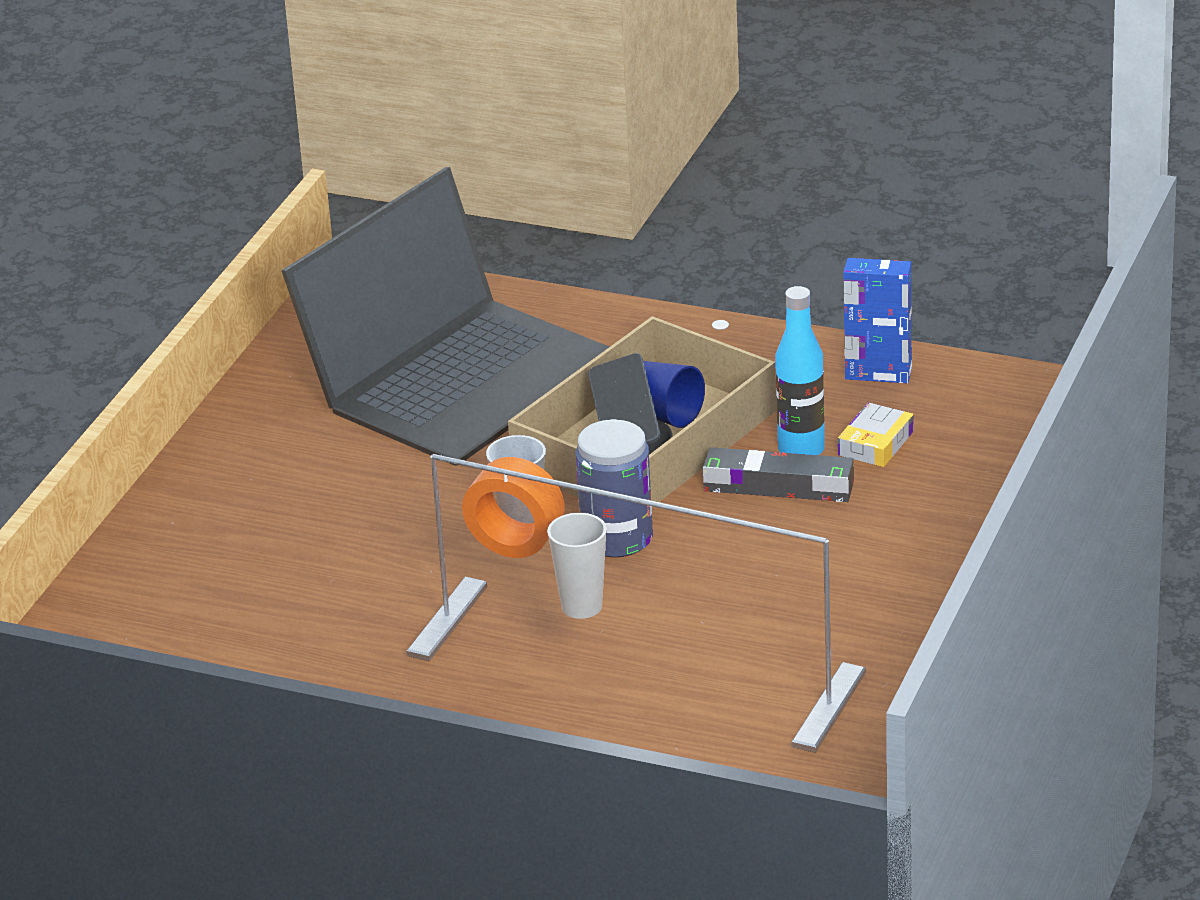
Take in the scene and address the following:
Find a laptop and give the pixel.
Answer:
(423, 328)

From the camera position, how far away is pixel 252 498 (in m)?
4.879

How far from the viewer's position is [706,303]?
654.3cm

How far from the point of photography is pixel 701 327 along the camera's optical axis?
516.4cm

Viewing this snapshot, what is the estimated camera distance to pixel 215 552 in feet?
15.697

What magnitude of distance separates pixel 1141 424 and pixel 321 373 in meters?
1.061

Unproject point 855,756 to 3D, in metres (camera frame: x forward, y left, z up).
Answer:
(4.387, -0.292, -0.350)

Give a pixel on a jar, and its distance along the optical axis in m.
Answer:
[620,471], 4.656 m

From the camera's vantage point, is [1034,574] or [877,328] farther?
[877,328]

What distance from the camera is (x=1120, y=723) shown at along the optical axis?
5092 millimetres

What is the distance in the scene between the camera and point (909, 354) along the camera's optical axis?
5.014 meters

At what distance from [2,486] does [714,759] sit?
2118 mm

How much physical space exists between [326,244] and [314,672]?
686 mm

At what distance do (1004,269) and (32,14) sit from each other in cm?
212.5

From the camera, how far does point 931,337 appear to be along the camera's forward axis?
641.9 cm

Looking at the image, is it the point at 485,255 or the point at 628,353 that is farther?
the point at 485,255

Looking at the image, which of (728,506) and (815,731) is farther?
(728,506)

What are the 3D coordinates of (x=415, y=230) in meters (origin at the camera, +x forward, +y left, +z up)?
(5.114, 0.246, 0.292)

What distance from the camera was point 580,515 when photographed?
4.451m
